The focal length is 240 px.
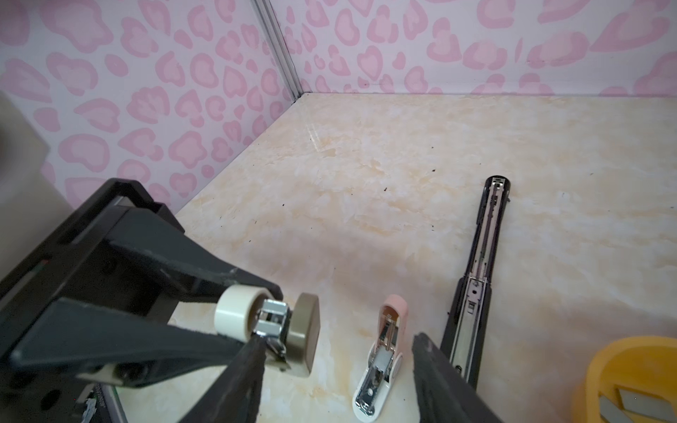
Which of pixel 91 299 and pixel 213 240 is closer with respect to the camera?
pixel 91 299

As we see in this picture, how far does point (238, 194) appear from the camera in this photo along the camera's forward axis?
515 millimetres

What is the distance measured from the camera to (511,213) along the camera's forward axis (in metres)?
0.301

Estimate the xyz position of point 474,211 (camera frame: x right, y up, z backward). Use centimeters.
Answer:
(18.5, 0.1, -31.9)

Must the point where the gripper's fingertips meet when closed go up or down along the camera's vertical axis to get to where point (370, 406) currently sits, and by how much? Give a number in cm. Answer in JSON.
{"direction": "down", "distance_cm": 11.7}

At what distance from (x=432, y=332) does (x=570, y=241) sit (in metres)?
0.181

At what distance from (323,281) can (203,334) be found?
233 mm

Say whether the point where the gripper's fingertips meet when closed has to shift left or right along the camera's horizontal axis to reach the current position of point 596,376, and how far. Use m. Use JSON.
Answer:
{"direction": "right", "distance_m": 0.164}

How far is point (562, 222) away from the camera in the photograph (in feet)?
0.905

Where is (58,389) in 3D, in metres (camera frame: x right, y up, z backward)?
(-0.125, -0.074, -0.106)

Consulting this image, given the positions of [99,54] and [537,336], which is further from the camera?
[99,54]

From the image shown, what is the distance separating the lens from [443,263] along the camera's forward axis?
0.289 metres

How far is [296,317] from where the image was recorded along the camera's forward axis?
0.099 metres

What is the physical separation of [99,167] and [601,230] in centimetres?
82.3

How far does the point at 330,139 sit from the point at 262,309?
0.474 metres

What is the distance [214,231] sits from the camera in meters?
0.460

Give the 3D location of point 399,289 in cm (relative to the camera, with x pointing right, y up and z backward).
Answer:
(7.6, -8.8, -28.6)

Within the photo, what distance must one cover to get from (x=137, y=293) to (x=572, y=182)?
1.474 ft

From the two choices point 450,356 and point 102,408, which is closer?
point 450,356

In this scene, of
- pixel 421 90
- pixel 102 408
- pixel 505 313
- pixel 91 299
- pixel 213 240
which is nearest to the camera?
pixel 91 299

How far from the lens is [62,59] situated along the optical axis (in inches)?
16.60

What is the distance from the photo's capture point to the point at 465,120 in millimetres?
435

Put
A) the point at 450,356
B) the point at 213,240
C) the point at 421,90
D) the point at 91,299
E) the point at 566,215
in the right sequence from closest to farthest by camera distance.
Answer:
the point at 91,299, the point at 450,356, the point at 566,215, the point at 213,240, the point at 421,90

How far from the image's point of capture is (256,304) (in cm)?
10.4

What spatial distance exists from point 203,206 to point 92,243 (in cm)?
46.6

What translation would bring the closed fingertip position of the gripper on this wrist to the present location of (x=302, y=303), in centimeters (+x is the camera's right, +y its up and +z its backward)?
(-1.4, 1.3, -0.8)

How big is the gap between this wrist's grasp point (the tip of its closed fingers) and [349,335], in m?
0.196
